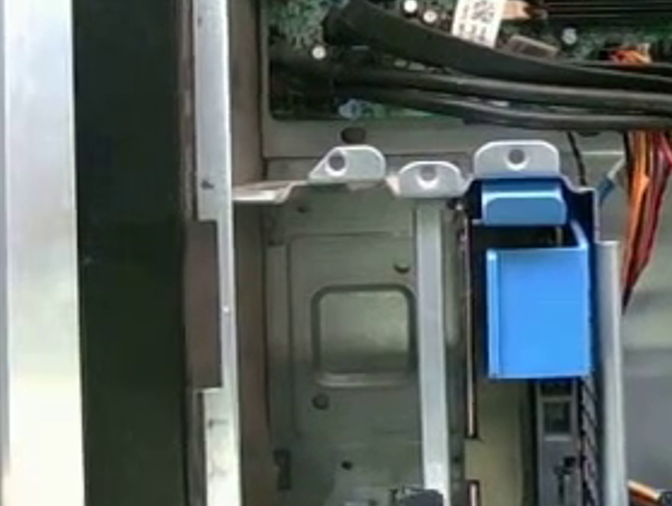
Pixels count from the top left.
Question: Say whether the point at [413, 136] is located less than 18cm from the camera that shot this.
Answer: No.

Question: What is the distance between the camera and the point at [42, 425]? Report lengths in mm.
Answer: 373mm.

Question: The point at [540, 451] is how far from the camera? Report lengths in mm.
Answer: 200mm.

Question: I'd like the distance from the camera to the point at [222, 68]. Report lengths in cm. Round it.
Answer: 18cm.

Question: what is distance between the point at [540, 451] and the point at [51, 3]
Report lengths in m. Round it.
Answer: 0.25m.

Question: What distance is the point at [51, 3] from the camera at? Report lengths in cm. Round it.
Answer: 36cm.

